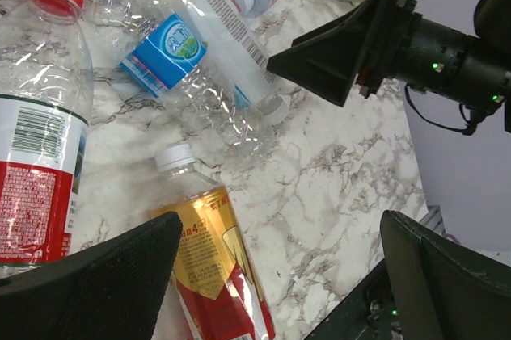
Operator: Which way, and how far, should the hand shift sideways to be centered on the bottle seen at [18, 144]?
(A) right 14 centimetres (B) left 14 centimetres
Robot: B
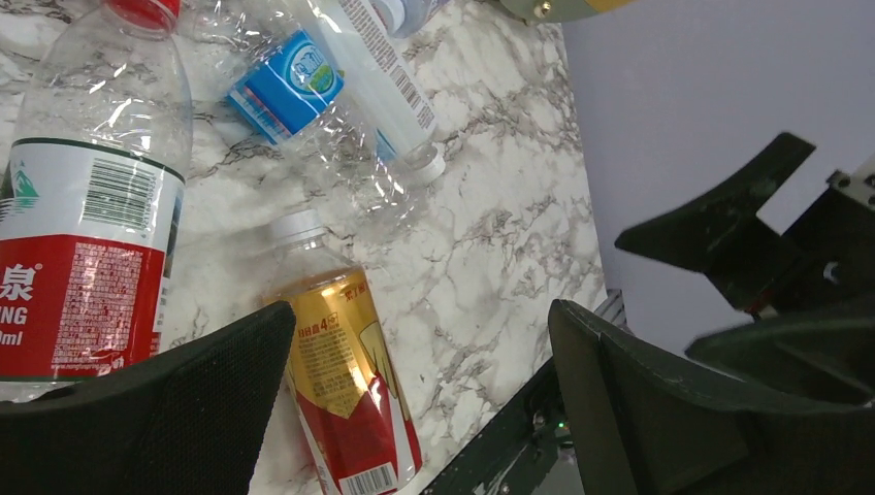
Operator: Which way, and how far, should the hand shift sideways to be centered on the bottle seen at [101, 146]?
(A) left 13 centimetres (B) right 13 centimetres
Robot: A
